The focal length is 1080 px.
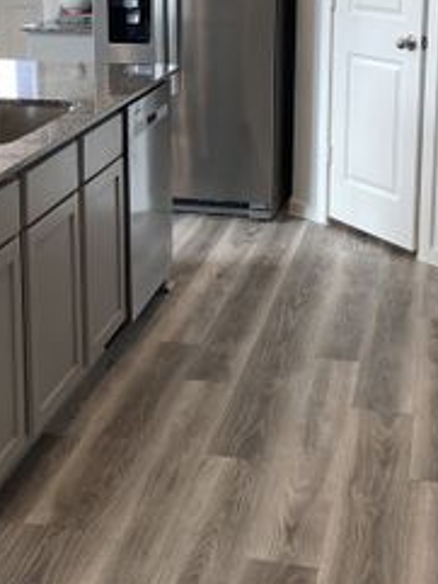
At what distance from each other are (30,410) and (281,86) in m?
2.91

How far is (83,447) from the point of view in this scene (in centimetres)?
325

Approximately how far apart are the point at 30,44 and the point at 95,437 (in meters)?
3.18

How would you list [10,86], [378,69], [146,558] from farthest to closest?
1. [378,69]
2. [10,86]
3. [146,558]

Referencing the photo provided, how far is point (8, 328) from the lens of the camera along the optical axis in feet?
9.14

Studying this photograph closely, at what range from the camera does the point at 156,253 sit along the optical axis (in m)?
4.18

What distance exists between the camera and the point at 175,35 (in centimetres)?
528

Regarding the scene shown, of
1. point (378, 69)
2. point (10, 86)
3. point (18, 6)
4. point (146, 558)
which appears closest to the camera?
point (146, 558)

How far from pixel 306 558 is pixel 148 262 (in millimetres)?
1604

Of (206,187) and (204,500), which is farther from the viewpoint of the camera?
(206,187)

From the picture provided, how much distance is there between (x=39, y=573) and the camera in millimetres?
2654

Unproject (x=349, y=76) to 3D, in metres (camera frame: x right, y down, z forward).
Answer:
(0.62, -1.03, 5.11)

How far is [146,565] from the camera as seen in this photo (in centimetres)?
270

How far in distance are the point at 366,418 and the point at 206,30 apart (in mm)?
2479

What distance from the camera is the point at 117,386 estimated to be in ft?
12.0

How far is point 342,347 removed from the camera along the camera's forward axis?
3.98 metres

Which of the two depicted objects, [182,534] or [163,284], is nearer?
[182,534]

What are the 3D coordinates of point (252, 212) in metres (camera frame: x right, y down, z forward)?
(0.17, -0.41, 5.50)

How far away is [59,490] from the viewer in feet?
9.89

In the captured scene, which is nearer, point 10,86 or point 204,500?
point 204,500

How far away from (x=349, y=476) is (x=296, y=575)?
507 millimetres

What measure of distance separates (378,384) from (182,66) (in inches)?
89.4

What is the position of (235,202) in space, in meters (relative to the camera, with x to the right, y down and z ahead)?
(0.09, -0.46, 5.52)
